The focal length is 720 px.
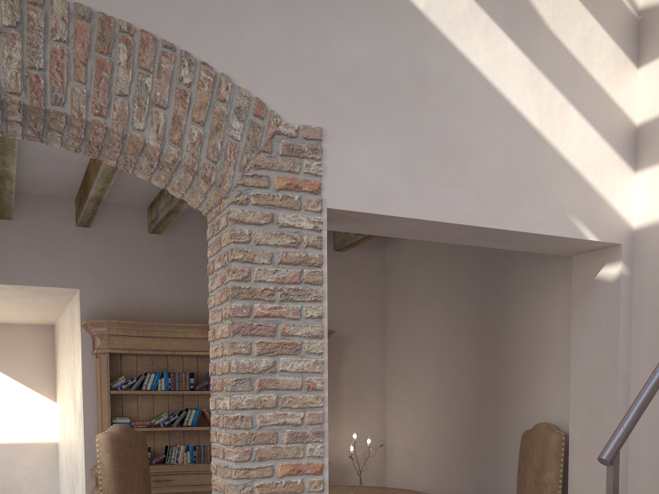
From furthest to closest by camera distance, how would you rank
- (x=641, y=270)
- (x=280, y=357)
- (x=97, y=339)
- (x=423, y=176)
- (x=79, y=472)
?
(x=79, y=472), (x=97, y=339), (x=641, y=270), (x=423, y=176), (x=280, y=357)

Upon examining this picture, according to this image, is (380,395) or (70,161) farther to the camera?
(380,395)

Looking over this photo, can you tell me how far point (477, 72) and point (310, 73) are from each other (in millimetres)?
901

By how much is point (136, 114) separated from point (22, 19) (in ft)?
1.60

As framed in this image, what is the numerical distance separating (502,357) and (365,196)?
7.05ft

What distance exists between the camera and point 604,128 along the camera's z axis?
13.8 ft

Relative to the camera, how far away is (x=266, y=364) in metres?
3.14

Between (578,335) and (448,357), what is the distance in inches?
60.4

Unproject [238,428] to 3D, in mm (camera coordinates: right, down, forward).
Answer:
(-396, 759, 3040)

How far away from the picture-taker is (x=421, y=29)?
3799mm

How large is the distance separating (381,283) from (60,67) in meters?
4.15

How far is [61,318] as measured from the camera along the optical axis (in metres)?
7.38

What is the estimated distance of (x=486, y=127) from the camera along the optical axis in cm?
387

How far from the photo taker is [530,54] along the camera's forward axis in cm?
406

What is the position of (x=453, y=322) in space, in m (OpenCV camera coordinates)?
(0.97, 0.58, 5.72)

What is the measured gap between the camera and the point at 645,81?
431 cm

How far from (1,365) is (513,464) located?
5845 mm

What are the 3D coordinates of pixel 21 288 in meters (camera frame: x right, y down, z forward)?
(-2.33, 0.32, 5.68)

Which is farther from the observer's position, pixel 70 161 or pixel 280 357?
pixel 70 161

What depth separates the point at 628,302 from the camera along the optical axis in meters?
4.10

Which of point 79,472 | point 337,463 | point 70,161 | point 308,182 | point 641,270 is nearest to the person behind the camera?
point 308,182

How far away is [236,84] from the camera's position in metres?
3.35

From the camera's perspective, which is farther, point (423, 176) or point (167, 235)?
point (167, 235)
